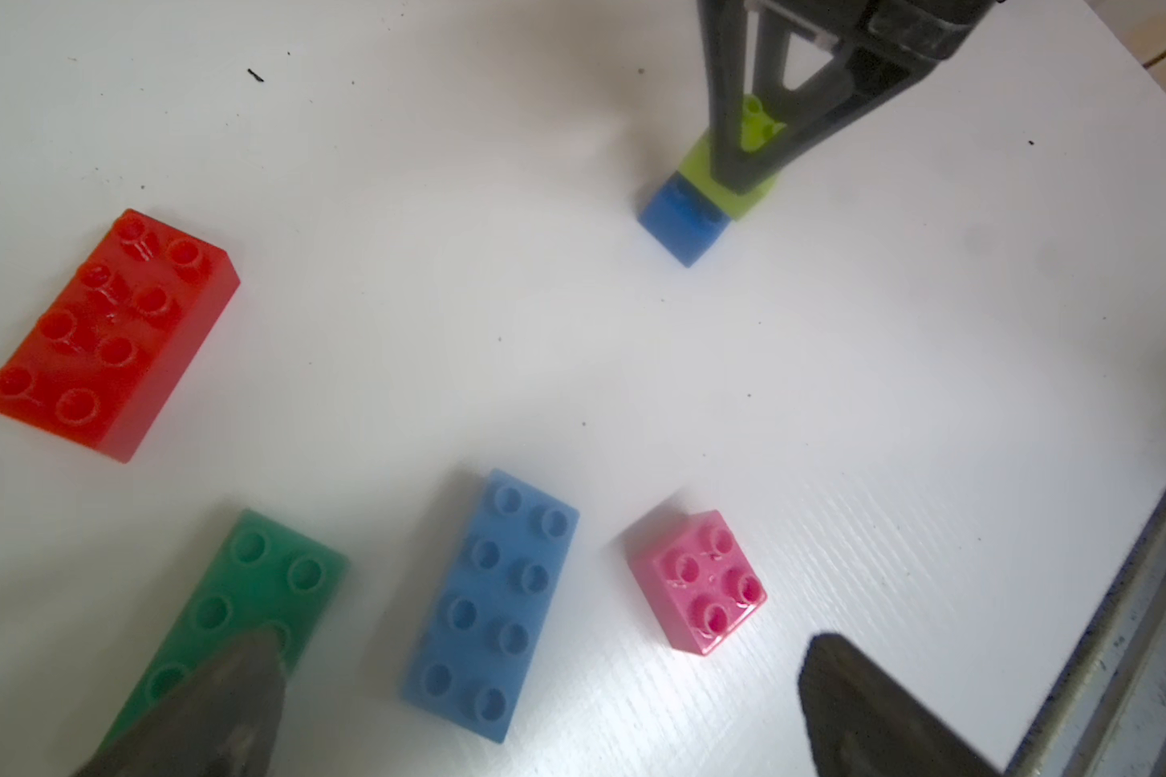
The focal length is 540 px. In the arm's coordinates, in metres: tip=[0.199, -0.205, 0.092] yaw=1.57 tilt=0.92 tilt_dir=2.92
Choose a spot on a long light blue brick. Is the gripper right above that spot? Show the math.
Long light blue brick: pixel (496, 601)
Spot straight below the gripper: (478, 642)
Offset right in the image ≈ 0.005 m
Offset up in the image ≈ 0.010 m
Image right, in the arm's axes = (cos(yaw), sin(yaw)) = (cos(1.57), sin(1.57)) = (0.001, 1.000)
Image up, in the arm's axes = (-sin(yaw), cos(yaw)) = (-1.000, 0.001)
Move = offset right × image right + offset up × image up = 0.005 × (0.001, 1.000) + 0.010 × (-1.000, 0.001) = (-0.010, 0.005) m
Goal = tip + move = (0.199, -0.205) + (-0.010, 0.005) = (0.189, -0.200) m
Distance to move = √((-0.010)² + 0.005²) = 0.011 m
Lined up (within 0.02 m)? 0.011 < 0.02, so yes
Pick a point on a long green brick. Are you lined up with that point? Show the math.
Long green brick: pixel (257, 592)
Spot straight below the gripper: (478, 642)
Offset right in the image ≈ -0.058 m
Offset up in the image ≈ 0.011 m
Image right, in the arm's axes = (cos(yaw), sin(yaw)) = (cos(1.57), sin(1.57)) = (0.001, 1.000)
Image up, in the arm's axes = (-sin(yaw), cos(yaw)) = (-1.000, 0.001)
Move = offset right × image right + offset up × image up = -0.058 × (0.001, 1.000) + 0.011 × (-1.000, 0.001) = (-0.011, -0.058) m
Goal = tip + move = (0.199, -0.205) + (-0.011, -0.058) = (0.188, -0.263) m
Distance to move = √((-0.011)² + (-0.058)²) = 0.059 m
Lined up (within 0.02 m)? 0.059 ≥ 0.02, so no
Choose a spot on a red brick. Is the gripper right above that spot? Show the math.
Red brick: pixel (107, 331)
Spot straight below the gripper: (478, 642)
Offset right in the image ≈ -0.109 m
Offset up in the image ≈ 0.075 m
Image right, in the arm's axes = (cos(yaw), sin(yaw)) = (cos(1.57), sin(1.57)) = (0.001, 1.000)
Image up, in the arm's axes = (-sin(yaw), cos(yaw)) = (-1.000, 0.001)
Move = offset right × image right + offset up × image up = -0.109 × (0.001, 1.000) + 0.075 × (-1.000, 0.001) = (-0.075, -0.109) m
Goal = tip + move = (0.199, -0.205) + (-0.075, -0.109) = (0.124, -0.314) m
Distance to move = √((-0.075)² + (-0.109)²) = 0.132 m
Lined up (within 0.02 m)? 0.132 ≥ 0.02, so no
